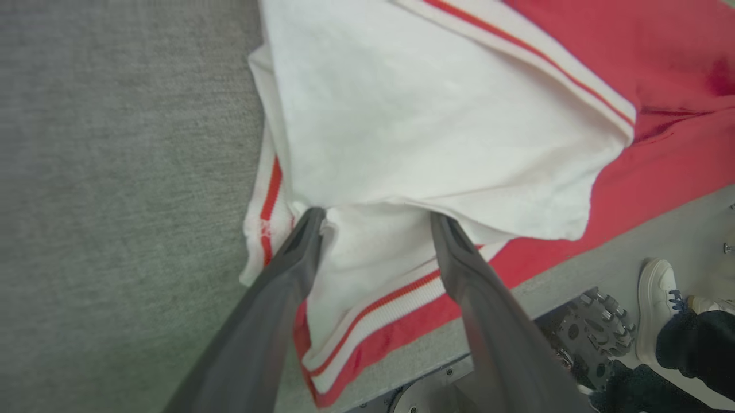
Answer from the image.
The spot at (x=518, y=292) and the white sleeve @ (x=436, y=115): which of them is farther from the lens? spot at (x=518, y=292)
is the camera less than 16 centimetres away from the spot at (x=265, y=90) yes
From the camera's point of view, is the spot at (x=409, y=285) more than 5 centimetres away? yes
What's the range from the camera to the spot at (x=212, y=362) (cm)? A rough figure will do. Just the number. 5
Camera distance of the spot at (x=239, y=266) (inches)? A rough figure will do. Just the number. 4
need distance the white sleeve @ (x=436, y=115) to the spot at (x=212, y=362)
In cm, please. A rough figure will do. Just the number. 10
